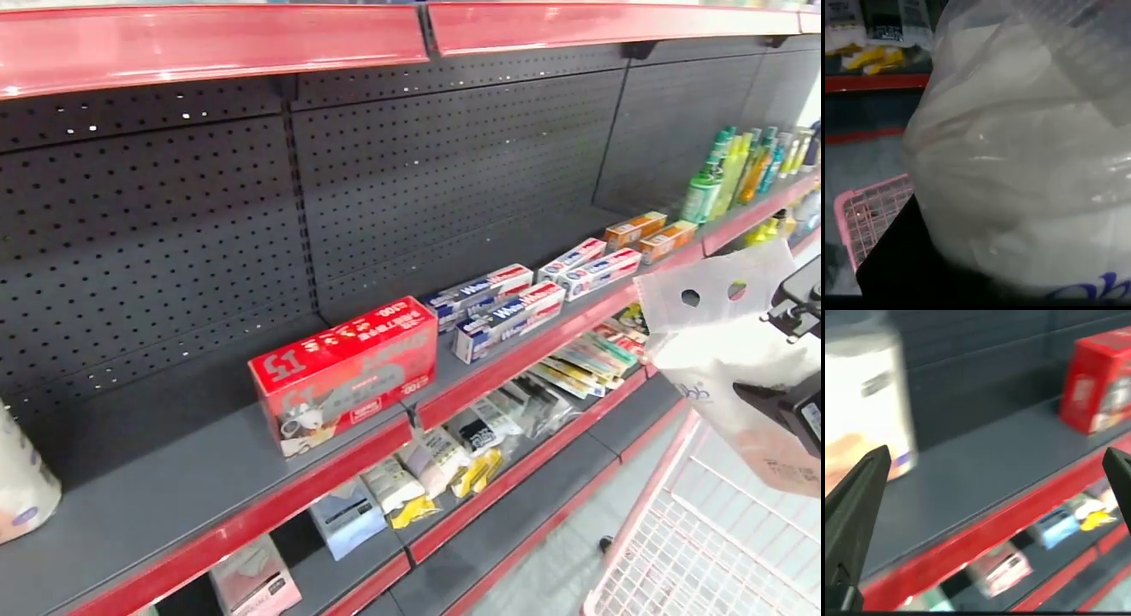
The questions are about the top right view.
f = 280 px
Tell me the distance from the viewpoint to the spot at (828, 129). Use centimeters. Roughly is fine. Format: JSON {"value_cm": 106}
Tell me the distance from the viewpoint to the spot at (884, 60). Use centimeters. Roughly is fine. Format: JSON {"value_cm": 71}
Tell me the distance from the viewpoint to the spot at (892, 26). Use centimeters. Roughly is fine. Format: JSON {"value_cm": 67}
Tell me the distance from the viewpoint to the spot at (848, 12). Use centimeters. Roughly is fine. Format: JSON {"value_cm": 67}
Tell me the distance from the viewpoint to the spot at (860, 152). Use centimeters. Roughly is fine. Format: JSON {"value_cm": 118}
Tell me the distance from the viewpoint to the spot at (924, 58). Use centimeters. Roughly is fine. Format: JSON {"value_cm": 74}
